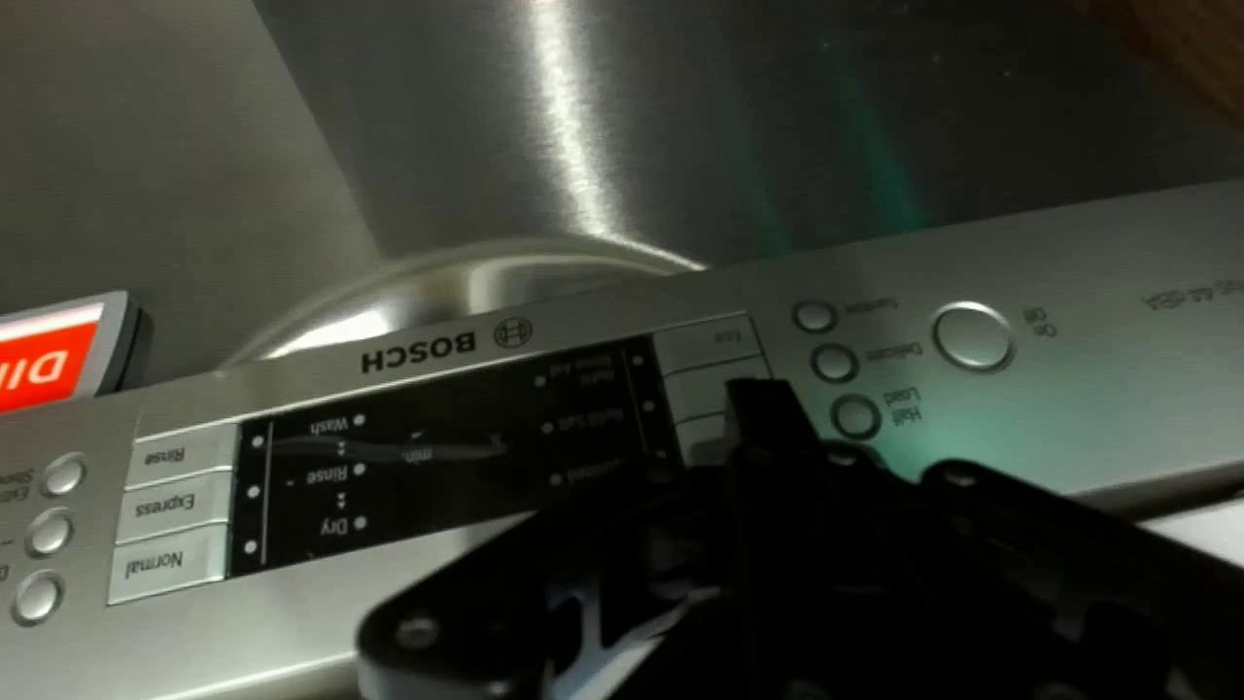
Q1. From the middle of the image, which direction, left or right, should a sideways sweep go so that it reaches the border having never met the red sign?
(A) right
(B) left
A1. (A)

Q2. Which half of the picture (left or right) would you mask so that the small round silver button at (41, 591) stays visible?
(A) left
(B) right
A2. (B)

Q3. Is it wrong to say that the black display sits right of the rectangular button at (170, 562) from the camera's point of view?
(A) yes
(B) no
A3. (B)

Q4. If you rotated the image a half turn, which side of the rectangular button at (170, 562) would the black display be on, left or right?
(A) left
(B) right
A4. (A)

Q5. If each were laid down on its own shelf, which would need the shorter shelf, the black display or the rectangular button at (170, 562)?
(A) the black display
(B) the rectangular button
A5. (B)

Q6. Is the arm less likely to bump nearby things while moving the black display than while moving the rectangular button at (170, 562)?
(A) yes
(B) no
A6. (B)

